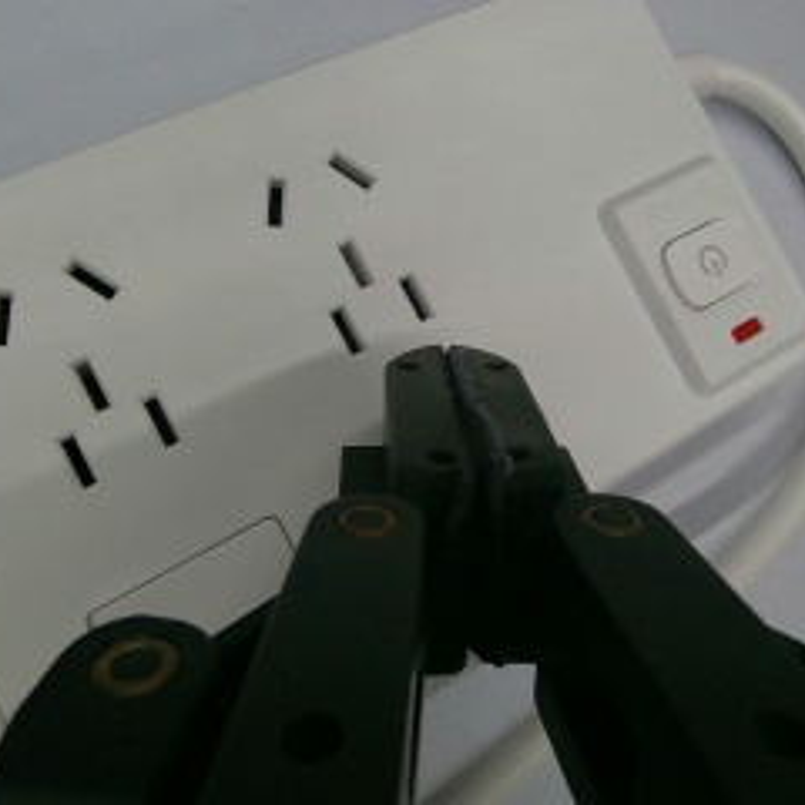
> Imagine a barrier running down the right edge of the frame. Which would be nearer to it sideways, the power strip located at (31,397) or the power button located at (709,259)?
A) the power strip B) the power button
B
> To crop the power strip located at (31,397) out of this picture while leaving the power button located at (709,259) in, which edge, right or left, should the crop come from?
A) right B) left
B
